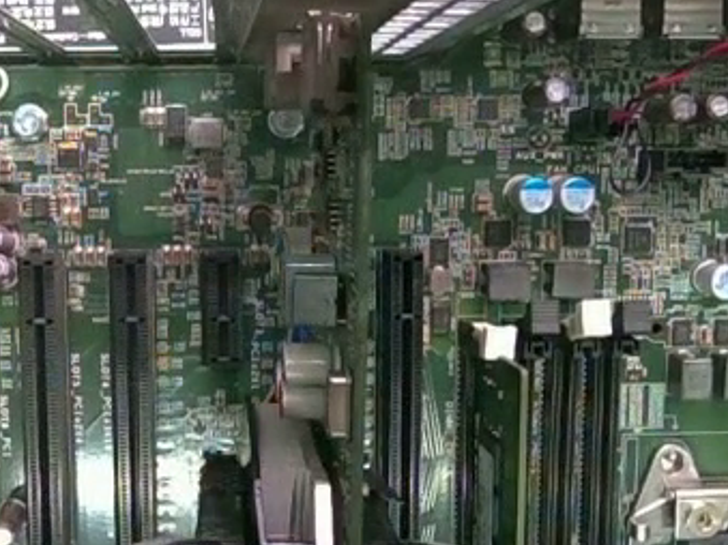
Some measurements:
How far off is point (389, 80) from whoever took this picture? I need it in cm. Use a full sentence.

Point (389, 80) is at a depth of 19.5cm.

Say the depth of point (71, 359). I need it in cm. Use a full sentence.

Point (71, 359) sits 19.1cm from the camera.

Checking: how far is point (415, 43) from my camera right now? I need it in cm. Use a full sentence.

The camera sees point (415, 43) at a depth of 16.5cm.

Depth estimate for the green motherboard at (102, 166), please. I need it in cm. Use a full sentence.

The camera is separated from the green motherboard at (102, 166) by 18.7cm.

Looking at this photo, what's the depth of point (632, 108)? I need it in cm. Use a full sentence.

Point (632, 108) sits 18.1cm from the camera.

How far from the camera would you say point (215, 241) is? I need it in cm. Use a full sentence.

Point (215, 241) is at a depth of 19.4cm.

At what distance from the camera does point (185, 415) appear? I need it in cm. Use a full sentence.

The estimated depth of point (185, 415) from the camera is 19.7cm.

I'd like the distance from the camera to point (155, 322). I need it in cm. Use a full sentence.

The distance between the lens and point (155, 322) is 19.3cm.

